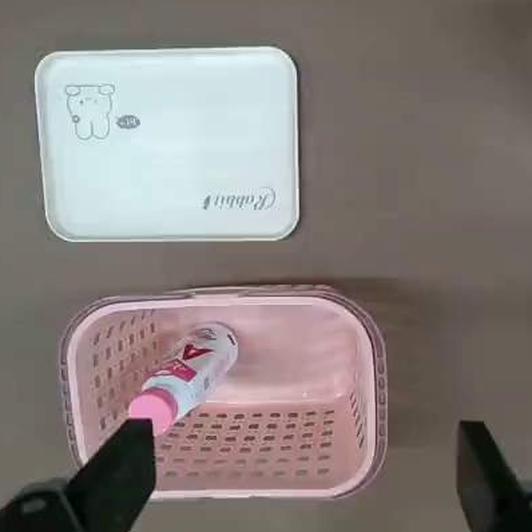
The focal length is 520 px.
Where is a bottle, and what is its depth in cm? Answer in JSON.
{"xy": [185, 373], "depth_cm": 49.3}
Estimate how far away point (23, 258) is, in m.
0.639
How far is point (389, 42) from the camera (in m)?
0.587
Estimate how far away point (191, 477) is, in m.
0.515
